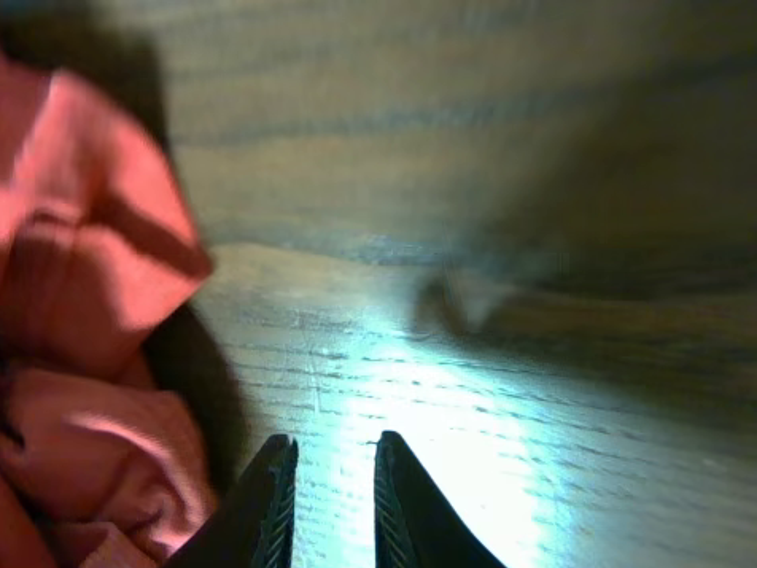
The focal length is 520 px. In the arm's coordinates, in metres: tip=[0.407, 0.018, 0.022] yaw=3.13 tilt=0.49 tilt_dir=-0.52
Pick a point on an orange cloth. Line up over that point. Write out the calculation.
Orange cloth: pixel (13, 229)
Where the gripper would land: (392, 406)
Offset right in the image ~ -0.098 m
Offset up in the image ~ 0.040 m
Image right, in the arm's axes = (cos(yaw), sin(yaw)) = (cos(3.13), sin(3.13)) = (-1.000, 0.012)
Image up, in the arm's axes = (-sin(yaw), cos(yaw)) = (-0.012, -1.000)
Move = offset right * image right + offset up * image up = -0.098 * (-1.000, 0.012) + 0.040 * (-0.012, -1.000) = (0.098, -0.041) m
Goal = tip + move = (0.407, 0.018) + (0.098, -0.041) = (0.505, -0.023) m
Distance to move = sqrt(0.098**2 + (-0.041)**2) = 0.106 m
Lined up already (within 0.02 m)? 0.106 >= 0.02, so no
